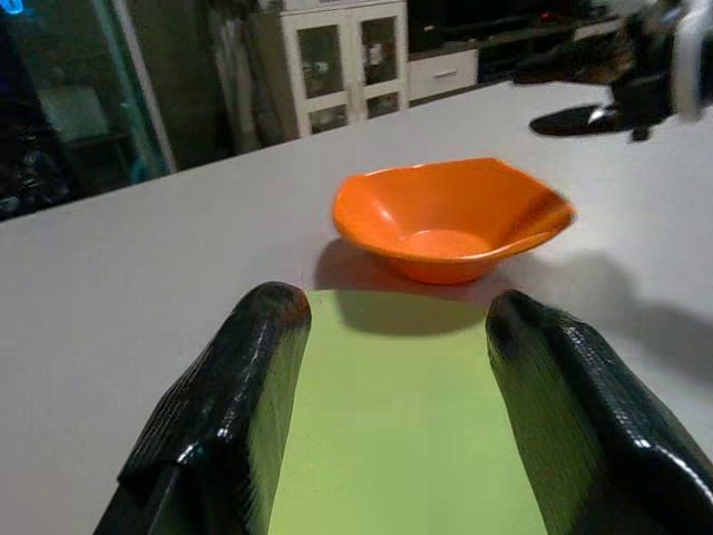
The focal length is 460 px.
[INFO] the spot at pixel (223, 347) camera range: 7.1 cm
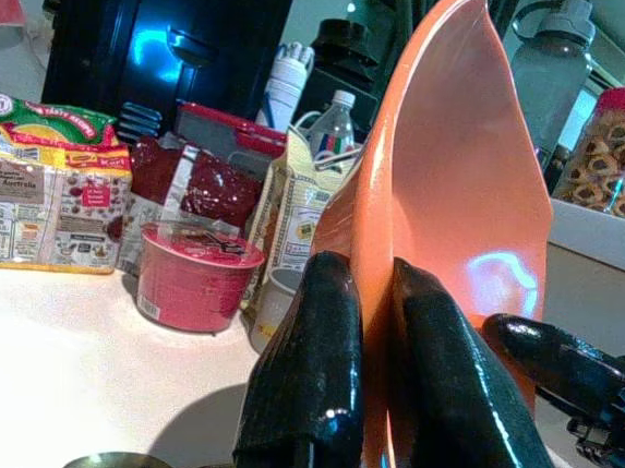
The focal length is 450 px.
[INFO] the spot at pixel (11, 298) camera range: 40.3 cm
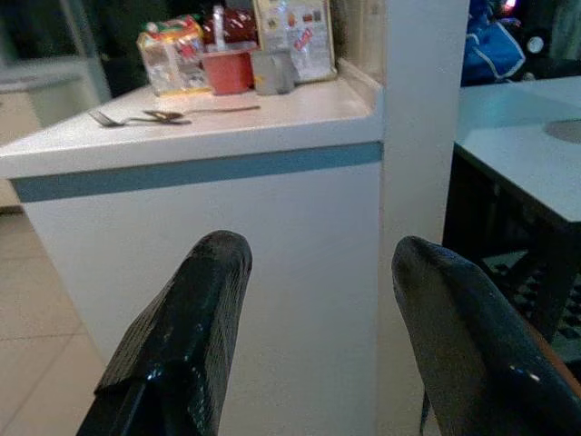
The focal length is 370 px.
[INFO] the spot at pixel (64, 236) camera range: 58.7 cm
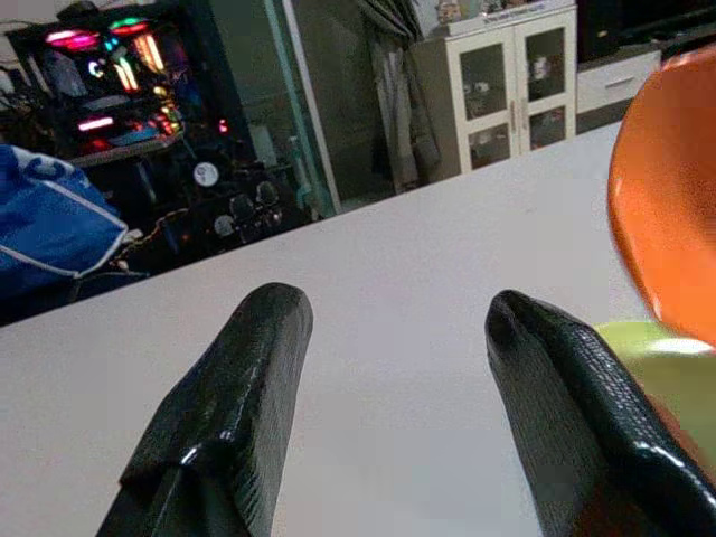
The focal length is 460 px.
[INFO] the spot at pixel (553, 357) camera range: 7.1 cm
